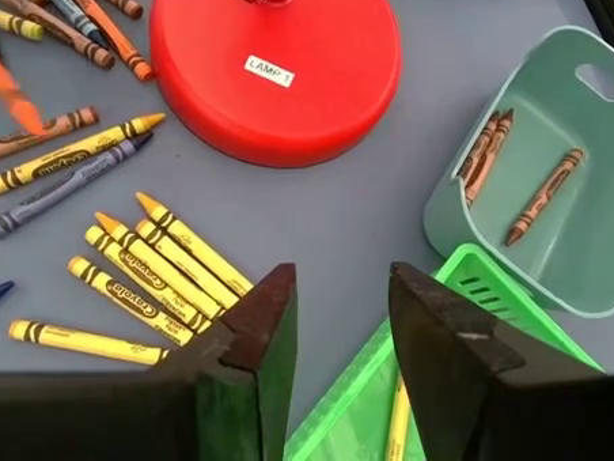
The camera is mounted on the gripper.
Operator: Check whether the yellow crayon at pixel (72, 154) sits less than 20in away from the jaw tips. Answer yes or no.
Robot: yes
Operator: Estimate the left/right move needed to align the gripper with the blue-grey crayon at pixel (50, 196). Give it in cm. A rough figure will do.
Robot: 14cm left
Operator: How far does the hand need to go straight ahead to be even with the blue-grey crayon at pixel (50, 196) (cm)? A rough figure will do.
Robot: 11cm
